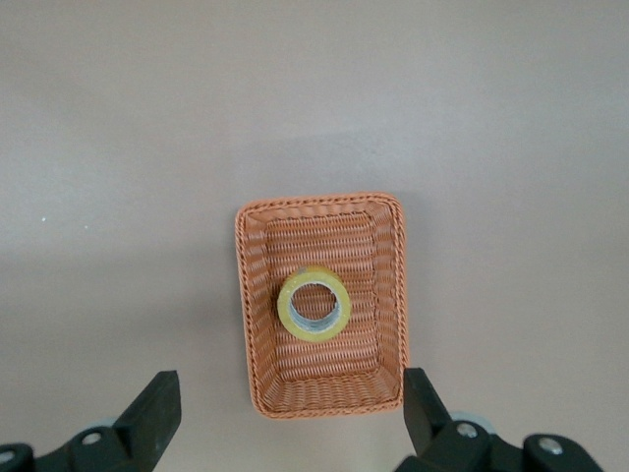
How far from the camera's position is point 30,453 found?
0.330ft

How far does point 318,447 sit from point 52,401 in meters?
0.467

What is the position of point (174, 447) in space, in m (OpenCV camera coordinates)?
(-0.249, 0.369, 0.661)

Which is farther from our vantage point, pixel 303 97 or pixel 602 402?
pixel 602 402

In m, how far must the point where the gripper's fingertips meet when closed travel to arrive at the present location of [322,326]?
0.440

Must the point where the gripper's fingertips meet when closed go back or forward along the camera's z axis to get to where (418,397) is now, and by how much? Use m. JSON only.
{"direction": "back", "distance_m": 0.037}

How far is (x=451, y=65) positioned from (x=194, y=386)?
66.9 centimetres

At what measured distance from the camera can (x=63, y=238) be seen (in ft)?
2.009

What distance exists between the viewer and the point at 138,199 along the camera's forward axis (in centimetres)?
60.4

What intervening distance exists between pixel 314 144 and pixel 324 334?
29.6cm

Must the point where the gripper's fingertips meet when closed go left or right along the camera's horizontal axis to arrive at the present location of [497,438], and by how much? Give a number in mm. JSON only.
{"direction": "right", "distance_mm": 62}

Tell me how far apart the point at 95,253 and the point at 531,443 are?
26.20 inches

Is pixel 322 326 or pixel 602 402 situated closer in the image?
pixel 322 326

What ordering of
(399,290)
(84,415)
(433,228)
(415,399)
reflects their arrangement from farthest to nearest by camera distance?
(84,415) → (433,228) → (399,290) → (415,399)

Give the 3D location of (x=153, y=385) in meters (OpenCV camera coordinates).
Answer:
(-0.058, 0.053, 0.134)

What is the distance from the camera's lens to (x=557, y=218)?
61.0 centimetres

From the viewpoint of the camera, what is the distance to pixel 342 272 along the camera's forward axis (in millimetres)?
620

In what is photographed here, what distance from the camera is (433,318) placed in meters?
0.633

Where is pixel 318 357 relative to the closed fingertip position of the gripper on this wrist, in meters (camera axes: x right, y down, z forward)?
(0.014, 0.142, 0.476)

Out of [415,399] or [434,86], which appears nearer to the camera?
[415,399]

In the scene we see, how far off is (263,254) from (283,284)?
2.37 inches

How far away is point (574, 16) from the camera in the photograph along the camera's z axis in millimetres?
568

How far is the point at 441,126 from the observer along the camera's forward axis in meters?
0.591

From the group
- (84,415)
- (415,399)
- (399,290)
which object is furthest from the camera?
(84,415)

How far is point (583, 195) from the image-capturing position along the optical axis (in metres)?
0.605

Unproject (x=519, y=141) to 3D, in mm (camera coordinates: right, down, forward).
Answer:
(319, -152, 593)

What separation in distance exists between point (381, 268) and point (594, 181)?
368 mm
